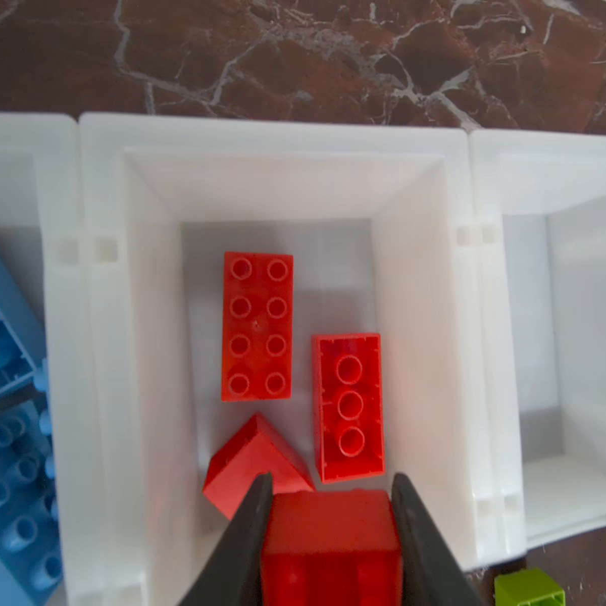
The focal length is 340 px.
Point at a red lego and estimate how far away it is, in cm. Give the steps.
Position in the image: (258, 276)
Endpoints: (223, 326), (292, 327)
Size in the image = √((292 - 223)² + (327 - 326)²) = 69 px
True size ≈ 3.1 cm
Depth = focal length × true size / size in the image = 340 × 3.1 / 69 = 15.3 cm
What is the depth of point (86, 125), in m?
0.092
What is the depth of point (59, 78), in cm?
16.0
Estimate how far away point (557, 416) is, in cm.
21.7
